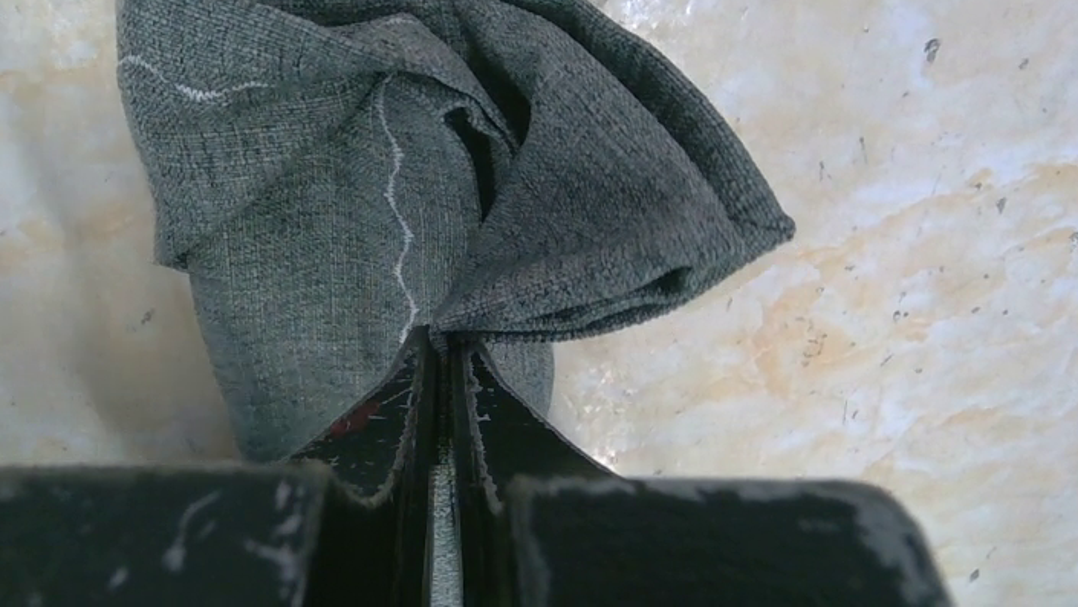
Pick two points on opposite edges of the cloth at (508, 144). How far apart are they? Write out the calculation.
Real size ≈ 12.8 cm
Edges: (157, 207), (712, 108)
Apparent size = √((712 − 157)² + (207 − 108)²) = 564 px
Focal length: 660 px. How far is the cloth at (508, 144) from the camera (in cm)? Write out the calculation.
Distance from the camera = focal length × real size ÷ apparent size = 660 × 12.8 ÷ 564 = 15.0 cm
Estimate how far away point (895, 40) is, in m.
0.161
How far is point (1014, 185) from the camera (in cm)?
18.3
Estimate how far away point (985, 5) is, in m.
0.158
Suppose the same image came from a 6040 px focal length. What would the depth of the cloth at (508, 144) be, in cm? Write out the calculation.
Distance from the camera = focal length × real size ÷ apparent size = 6040 × 12.8 ÷ 564 = 137.1 cm
